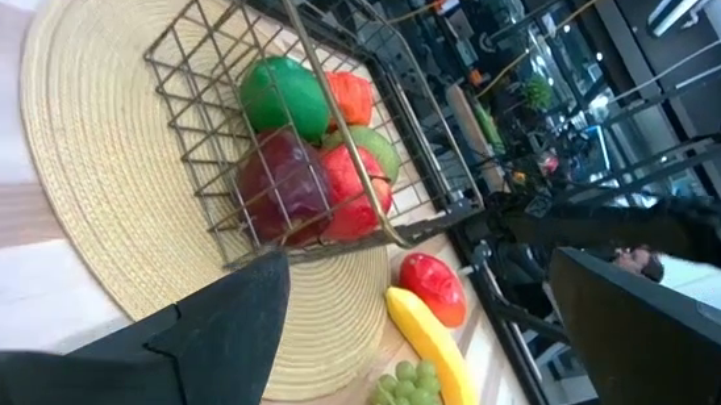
Q: how far the surface at [320, 325] from the surface at [317, 115]
A) 72.6 centimetres
B) 16.5 centimetres
C) 152.3 centimetres
D) 34.6 centimetres
A: B)
Q: the surface at [612, 391] or the surface at [461, 385] nearer to camera
A) the surface at [461, 385]
B) the surface at [612, 391]
A: B)
Q: I need to know which is nearer the camera, the surface at [320, 325] or the surface at [684, 309].
A) the surface at [684, 309]
B) the surface at [320, 325]
A: A)
Q: Find the depth of the surface at [317, 115].
A) 10.2 centimetres
B) 5.6 centimetres
C) 34.4 centimetres
D) 18.7 centimetres
A: C)
Q: Please report the distance between the lens and the surface at [719, 87].
A) 218.0 centimetres
B) 326.0 centimetres
A: B)
Q: does the surface at [488, 96] sit further than 650 centimetres away from the lens
A) Yes
B) No
A: B)
